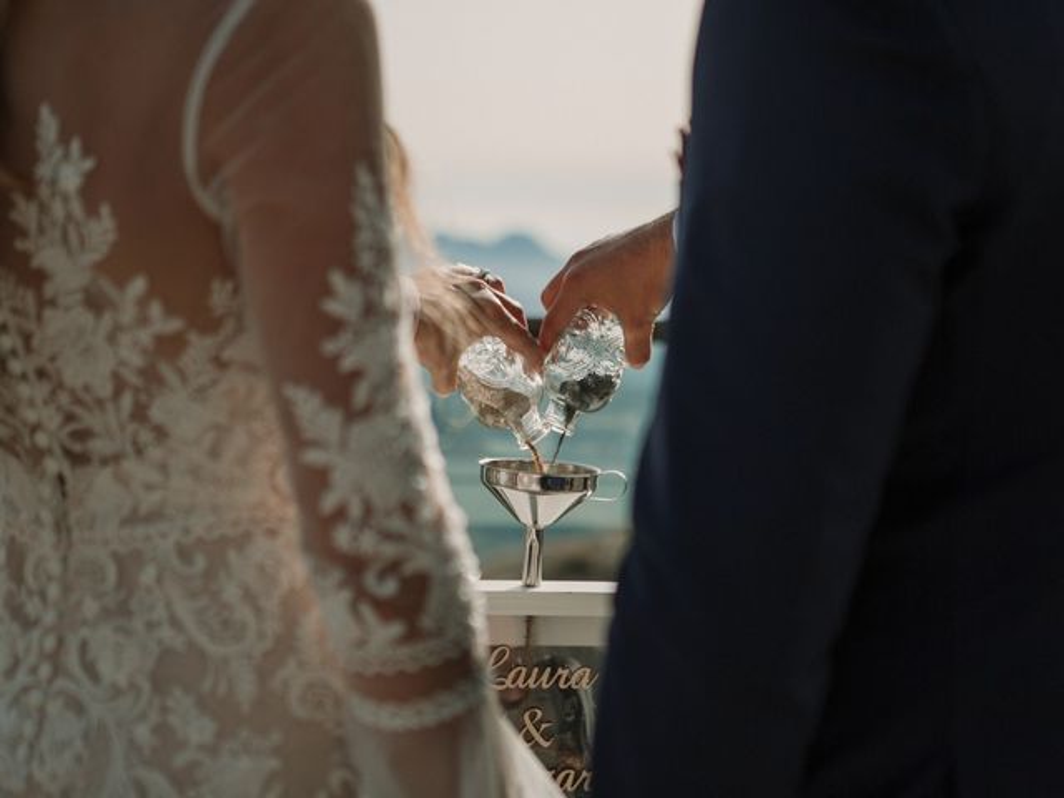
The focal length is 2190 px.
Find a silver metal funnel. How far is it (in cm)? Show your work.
Location: (541, 499)
Opposite edges: (519, 522), (574, 463)
Size in pixels = √((574 − 519)² + (522 − 463)²) = 81 px
Actual size ≈ 5.8 cm
Depth = focal length × actual size ÷ size in pixels = 2190 × 5.8 ÷ 81 = 156.8 cm
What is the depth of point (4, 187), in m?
0.952
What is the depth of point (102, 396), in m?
0.955
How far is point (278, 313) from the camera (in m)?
0.924
